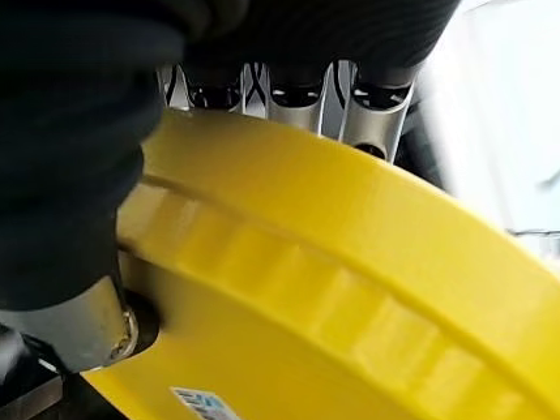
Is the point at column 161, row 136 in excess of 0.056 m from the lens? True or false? true
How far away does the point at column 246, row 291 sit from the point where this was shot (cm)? 7.7
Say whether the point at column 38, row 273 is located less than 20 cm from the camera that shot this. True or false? true
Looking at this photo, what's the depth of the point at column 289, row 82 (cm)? 12.5
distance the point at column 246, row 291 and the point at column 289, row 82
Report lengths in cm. 7.1
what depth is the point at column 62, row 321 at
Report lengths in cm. 7.8
